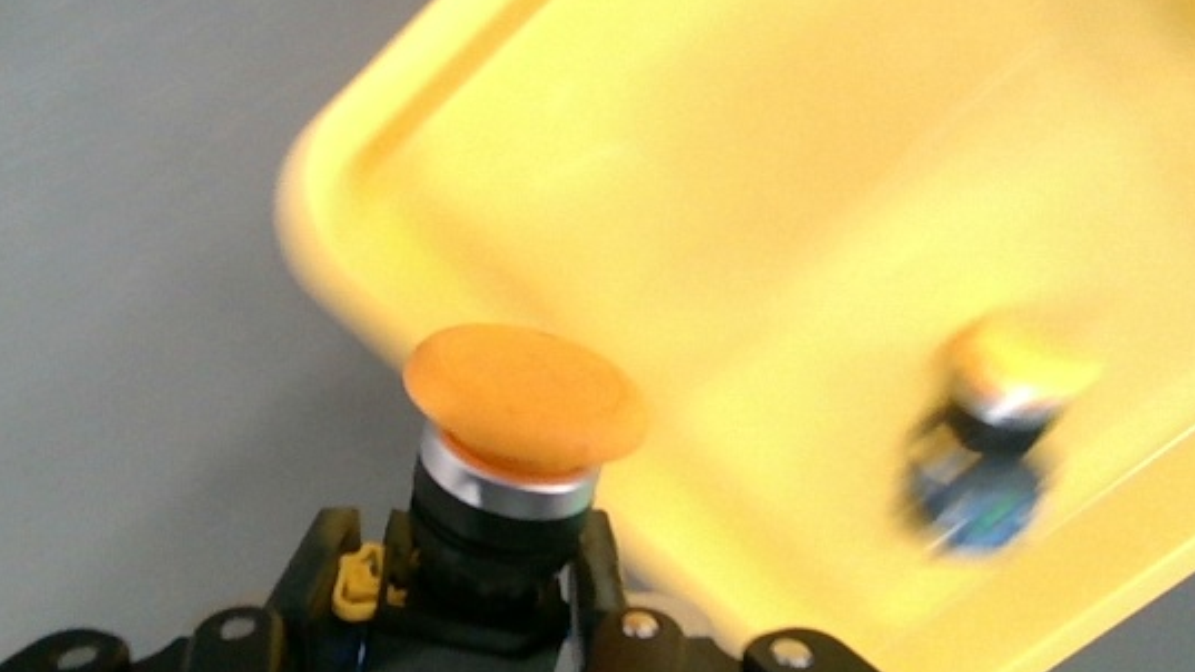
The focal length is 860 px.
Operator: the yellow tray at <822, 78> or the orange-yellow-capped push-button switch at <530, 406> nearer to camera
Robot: the orange-yellow-capped push-button switch
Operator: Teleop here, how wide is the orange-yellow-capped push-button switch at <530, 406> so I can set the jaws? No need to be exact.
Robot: roughly 39 millimetres
